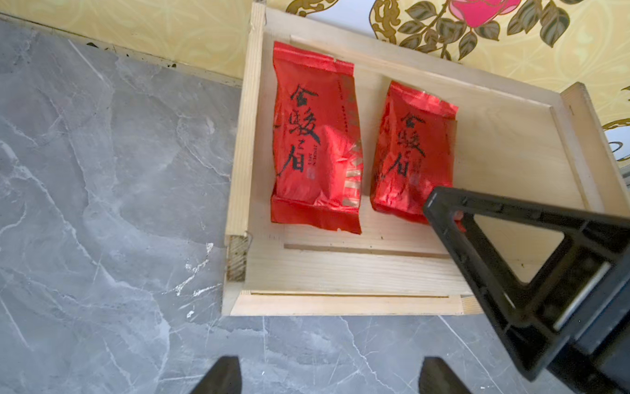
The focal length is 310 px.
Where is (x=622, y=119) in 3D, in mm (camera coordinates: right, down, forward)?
(514, -122, 502)

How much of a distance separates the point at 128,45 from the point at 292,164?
411mm

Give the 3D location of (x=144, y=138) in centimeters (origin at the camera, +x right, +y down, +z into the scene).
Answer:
(-20.6, -6.6, 38.5)

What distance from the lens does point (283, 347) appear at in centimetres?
34.4

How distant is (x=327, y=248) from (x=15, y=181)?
1.167 ft

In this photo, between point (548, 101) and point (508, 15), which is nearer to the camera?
point (548, 101)

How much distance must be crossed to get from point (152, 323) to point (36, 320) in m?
0.10

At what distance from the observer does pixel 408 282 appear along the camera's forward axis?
176mm

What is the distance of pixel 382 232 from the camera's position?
0.19 meters

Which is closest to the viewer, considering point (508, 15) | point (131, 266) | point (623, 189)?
point (623, 189)

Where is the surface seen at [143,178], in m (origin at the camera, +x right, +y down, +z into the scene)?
(-0.199, -0.020, 0.367)

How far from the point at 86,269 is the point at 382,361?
335 millimetres

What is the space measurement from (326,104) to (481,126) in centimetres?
15.0

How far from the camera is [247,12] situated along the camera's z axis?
385mm

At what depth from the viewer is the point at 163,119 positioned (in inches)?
15.76

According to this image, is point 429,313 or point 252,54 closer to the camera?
point 252,54

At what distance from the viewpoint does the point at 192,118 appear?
16.25 inches

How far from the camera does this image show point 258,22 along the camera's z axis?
196mm

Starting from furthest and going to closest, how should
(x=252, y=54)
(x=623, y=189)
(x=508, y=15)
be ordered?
1. (x=508, y=15)
2. (x=623, y=189)
3. (x=252, y=54)

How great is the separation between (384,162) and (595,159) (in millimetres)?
220

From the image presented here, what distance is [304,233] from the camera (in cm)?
17.1

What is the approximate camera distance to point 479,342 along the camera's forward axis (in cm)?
41.4

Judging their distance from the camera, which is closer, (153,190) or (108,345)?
(108,345)
